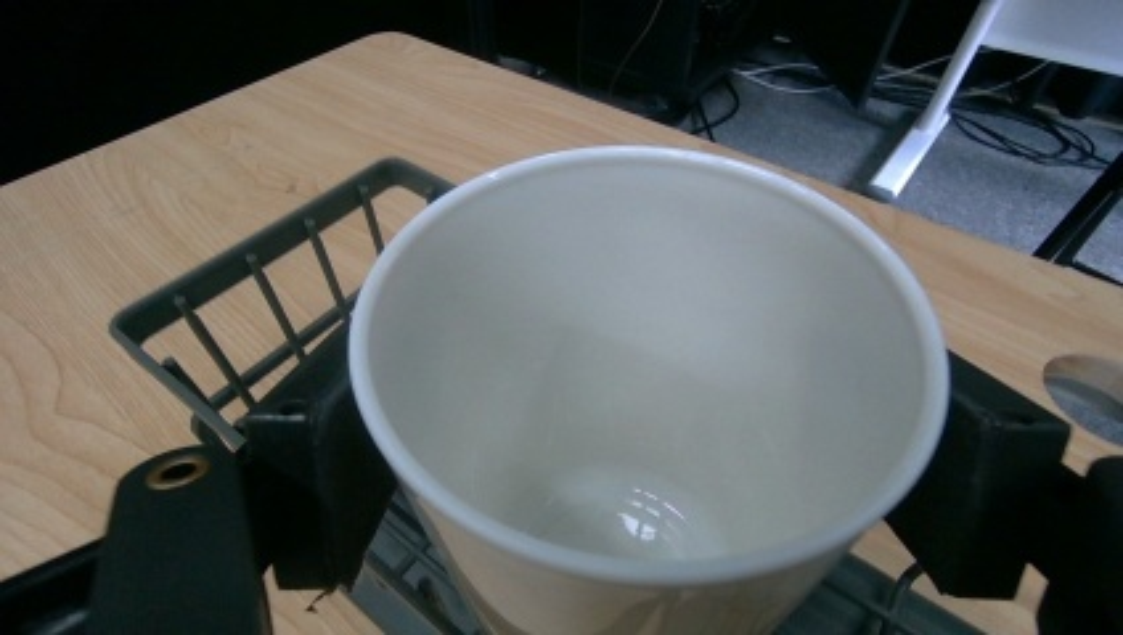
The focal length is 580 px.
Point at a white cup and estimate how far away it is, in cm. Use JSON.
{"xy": [650, 384], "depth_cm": 11.5}
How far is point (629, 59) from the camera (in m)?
1.384
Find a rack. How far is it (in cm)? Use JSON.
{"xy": [274, 302], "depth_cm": 16.7}
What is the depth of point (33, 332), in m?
0.267
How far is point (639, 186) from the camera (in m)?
0.090
